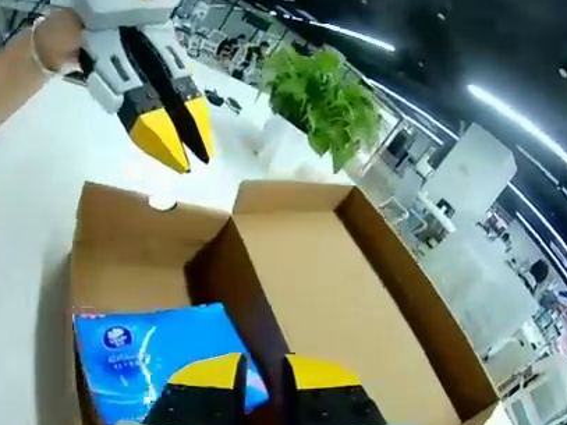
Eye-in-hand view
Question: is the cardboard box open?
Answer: Yes, the box is open.

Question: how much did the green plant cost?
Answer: Can't tell from a photo.

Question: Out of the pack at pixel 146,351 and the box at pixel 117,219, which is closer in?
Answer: pack

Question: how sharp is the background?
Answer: Rather soft and blurry.

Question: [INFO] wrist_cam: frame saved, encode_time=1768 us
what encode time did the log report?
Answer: 1768 us

